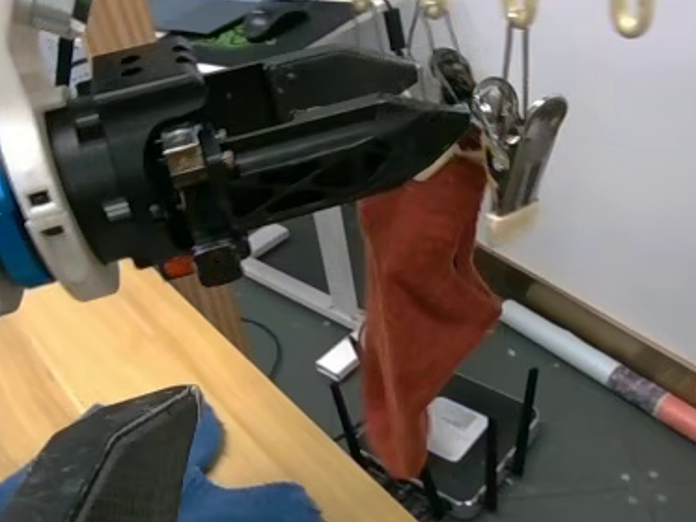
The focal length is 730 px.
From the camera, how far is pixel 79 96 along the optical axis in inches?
8.19

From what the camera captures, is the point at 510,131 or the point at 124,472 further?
the point at 510,131

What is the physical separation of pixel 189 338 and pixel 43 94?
0.313 m

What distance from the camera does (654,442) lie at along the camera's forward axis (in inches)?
42.57

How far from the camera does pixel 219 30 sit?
1105 mm

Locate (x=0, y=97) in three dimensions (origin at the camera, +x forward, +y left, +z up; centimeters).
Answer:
(19.3, 8.7, 4.1)

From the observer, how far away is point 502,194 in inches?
8.74

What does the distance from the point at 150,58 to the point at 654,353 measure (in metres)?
1.088

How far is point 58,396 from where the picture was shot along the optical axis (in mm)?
468

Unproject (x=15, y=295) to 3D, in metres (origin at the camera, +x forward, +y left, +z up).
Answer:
(0.219, 0.097, -0.010)

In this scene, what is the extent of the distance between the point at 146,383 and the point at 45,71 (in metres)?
0.294

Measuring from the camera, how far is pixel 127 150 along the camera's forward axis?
19.6 centimetres

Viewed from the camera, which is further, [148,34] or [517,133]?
[148,34]

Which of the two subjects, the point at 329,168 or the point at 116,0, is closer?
the point at 329,168

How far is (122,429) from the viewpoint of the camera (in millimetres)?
81

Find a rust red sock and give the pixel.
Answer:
(418, 312)

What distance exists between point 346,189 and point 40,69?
8.6 centimetres

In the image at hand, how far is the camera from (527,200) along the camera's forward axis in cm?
22.5
